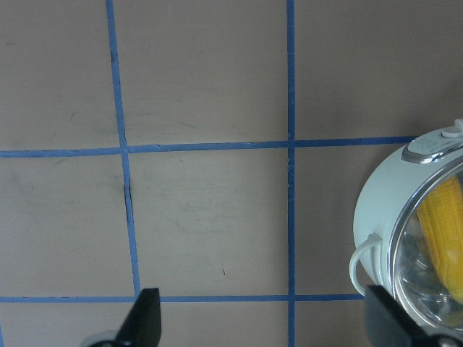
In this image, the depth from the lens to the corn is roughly thirty-nine centimetres.
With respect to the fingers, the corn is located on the right.
